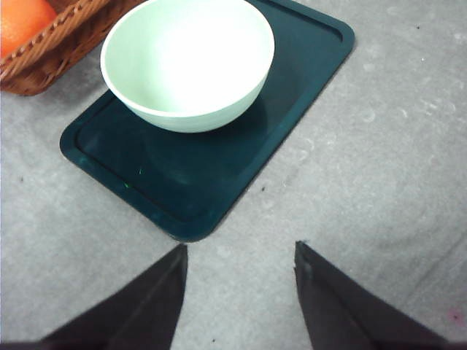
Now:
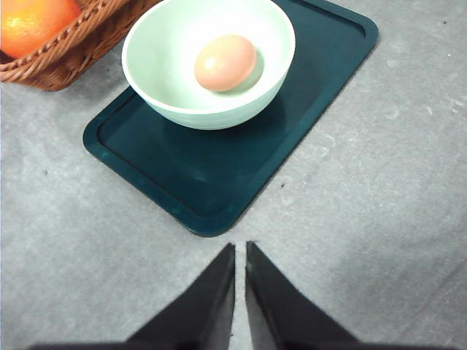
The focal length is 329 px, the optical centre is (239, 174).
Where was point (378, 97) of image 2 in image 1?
[355, 101]
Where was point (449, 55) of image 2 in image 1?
[422, 59]
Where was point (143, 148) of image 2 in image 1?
[122, 153]
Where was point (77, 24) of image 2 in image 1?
[53, 27]
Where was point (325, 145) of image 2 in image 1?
[304, 148]
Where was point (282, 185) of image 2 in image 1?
[263, 189]
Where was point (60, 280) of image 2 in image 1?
[37, 289]
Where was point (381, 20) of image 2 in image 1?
[358, 25]
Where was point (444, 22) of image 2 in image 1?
[418, 28]
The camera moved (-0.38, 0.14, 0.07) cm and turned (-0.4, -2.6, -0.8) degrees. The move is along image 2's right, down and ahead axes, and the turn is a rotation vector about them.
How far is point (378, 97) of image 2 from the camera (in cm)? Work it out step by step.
Match in image 1: (355, 101)
Lens distortion: small
Corrected for the turn = (355, 101) rotated by (0.4, 2.6, 0.8) degrees = (373, 99)
Parallax in x = 373 - 378 = -5 px, too small to triangulate
Estimated depth: about 29.8 cm
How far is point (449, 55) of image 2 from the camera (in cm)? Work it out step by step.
Match in image 1: (422, 59)
Lens distortion: small
Corrected for the turn = (422, 59) rotated by (0.4, 2.6, 0.8) degrees = (444, 56)
Parallax in x = 444 - 449 = -5 px, too small to triangulate
Estimated depth: about 31.3 cm
